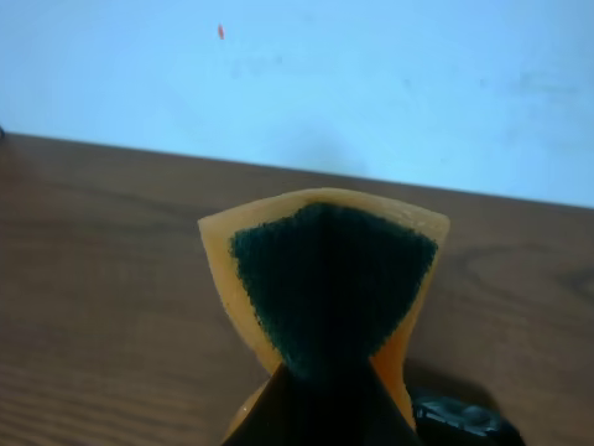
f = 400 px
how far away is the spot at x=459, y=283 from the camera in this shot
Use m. 0.383 metres.
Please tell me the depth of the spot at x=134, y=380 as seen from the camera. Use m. 0.347 metres.
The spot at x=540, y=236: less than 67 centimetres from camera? Yes.
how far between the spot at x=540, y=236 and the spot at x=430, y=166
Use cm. 13.8 centimetres.
